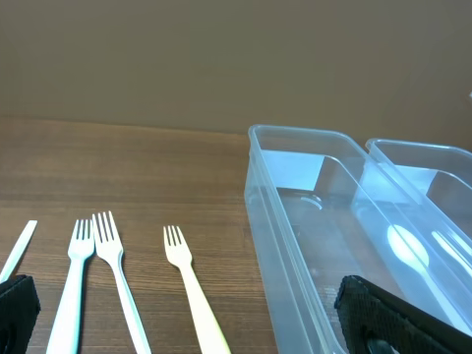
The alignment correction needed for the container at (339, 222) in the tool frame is 193 millimetres to the right and 161 millimetres down.
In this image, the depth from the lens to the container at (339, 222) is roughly 412 millimetres.
